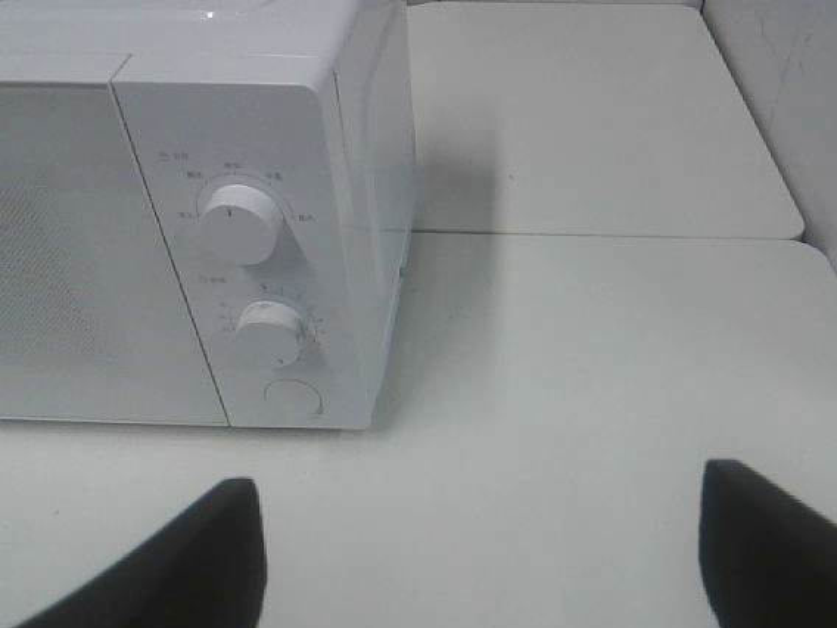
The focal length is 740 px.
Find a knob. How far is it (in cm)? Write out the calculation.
Location: (240, 220)
Edge pixels: (224, 258), (258, 189)
Span in pixels = sqrt((258 - 224)^2 + (258 - 189)^2) = 77 px
Physical span: about 3.8 cm
Depth = focal length * physical span / span in pixels = 740 * 3.8 / 77 = 36.5 cm
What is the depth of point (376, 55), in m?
0.437
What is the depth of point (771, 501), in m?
0.102
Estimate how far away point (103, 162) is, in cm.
34.0
